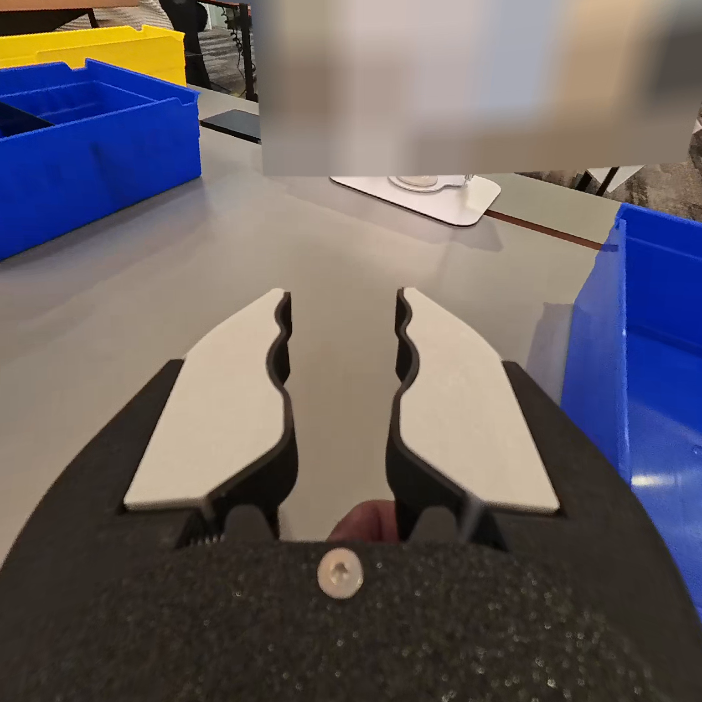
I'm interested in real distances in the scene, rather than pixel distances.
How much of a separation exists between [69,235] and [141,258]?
3.58 inches

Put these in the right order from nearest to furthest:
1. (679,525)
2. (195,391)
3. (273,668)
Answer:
(273,668), (195,391), (679,525)

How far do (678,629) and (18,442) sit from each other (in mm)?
310

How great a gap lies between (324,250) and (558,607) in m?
0.382

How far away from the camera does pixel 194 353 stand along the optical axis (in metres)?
0.094

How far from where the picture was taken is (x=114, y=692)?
43 mm

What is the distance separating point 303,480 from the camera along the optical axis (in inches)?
9.30

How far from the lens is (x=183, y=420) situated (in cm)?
7.7

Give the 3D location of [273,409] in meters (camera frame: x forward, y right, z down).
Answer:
(0.080, -0.017, 0.012)

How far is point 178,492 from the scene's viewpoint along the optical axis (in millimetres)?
65

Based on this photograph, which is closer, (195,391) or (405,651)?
(405,651)

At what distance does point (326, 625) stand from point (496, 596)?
22 millimetres

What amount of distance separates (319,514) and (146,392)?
16.7 cm

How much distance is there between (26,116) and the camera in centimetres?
36.8

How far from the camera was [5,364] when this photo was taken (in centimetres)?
26.5

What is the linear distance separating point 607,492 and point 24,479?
0.935ft

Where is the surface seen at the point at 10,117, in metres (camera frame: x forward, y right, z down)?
(0.385, -0.387, -0.266)

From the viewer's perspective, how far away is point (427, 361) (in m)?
0.093

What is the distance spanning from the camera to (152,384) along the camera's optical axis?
85 millimetres

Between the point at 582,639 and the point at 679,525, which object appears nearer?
the point at 582,639

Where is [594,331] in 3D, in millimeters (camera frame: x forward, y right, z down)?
(259, 169, -16)

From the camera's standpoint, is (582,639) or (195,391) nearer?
(582,639)

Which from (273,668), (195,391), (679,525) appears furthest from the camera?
(679,525)
